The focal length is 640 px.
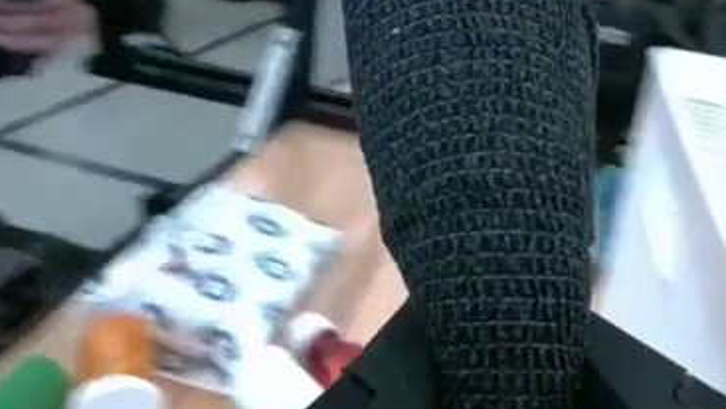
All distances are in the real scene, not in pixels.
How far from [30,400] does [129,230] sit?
217 mm

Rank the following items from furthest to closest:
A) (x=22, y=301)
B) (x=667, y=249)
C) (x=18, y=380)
(x=22, y=301)
(x=18, y=380)
(x=667, y=249)

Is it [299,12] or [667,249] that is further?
[299,12]

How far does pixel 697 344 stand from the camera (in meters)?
0.20

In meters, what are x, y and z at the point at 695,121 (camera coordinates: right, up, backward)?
(0.202, 0.051, -0.372)

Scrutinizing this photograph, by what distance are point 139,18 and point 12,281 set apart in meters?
0.50

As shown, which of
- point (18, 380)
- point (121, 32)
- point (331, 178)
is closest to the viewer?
point (18, 380)

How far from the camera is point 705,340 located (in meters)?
0.19

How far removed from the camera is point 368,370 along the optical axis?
2.99 inches

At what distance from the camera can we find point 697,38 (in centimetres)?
44.8

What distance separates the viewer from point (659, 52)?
36.3 cm

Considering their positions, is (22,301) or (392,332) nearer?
(392,332)

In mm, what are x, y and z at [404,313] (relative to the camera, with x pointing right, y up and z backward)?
(6, -16, -94)

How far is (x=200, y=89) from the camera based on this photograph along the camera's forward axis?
0.82 metres

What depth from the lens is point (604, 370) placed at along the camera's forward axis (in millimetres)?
72

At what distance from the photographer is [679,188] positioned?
24.7 cm

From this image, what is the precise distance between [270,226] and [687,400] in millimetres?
433

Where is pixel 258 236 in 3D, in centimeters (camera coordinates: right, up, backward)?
(-7.4, -2.3, -47.1)

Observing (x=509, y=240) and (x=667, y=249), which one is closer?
(x=509, y=240)

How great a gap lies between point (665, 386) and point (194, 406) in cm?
36.0

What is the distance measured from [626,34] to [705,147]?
13.8 centimetres

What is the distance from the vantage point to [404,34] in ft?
0.30

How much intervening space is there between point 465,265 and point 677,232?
0.652 ft
